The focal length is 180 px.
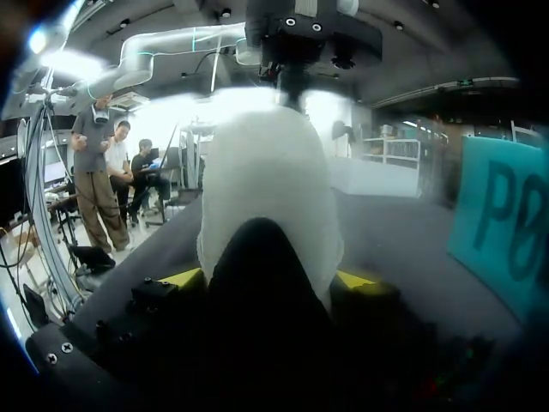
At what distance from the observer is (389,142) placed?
3.299 m

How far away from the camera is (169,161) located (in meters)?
2.123

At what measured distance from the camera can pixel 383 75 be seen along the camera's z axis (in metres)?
2.589

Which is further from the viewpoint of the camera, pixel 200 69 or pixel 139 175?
pixel 200 69

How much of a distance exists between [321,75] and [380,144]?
2426mm

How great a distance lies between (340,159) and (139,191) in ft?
8.157

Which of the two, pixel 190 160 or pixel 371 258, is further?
pixel 190 160

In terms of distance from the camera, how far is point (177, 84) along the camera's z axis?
3.278 m

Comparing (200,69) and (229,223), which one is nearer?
(229,223)

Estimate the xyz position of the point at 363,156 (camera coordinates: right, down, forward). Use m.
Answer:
(2.814, -1.537, 4.707)

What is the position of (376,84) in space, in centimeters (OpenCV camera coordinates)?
(265.0, -305.0, 308.9)

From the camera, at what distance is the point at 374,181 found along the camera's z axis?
1.495 ft

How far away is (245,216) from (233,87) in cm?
473.0

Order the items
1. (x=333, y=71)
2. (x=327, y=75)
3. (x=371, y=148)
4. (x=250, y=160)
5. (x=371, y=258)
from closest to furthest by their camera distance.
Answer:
(x=250, y=160)
(x=371, y=258)
(x=333, y=71)
(x=327, y=75)
(x=371, y=148)

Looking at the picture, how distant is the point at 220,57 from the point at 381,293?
4929 mm

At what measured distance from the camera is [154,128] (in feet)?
11.490

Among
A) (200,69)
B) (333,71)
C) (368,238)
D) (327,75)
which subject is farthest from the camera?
(327,75)

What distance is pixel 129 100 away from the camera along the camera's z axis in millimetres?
2623

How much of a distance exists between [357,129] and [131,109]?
20.307ft

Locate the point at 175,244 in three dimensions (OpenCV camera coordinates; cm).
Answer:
(-11.2, 4.3, 19.4)

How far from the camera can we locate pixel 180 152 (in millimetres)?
1981

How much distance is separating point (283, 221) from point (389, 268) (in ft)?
0.437

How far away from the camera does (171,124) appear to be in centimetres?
359.8
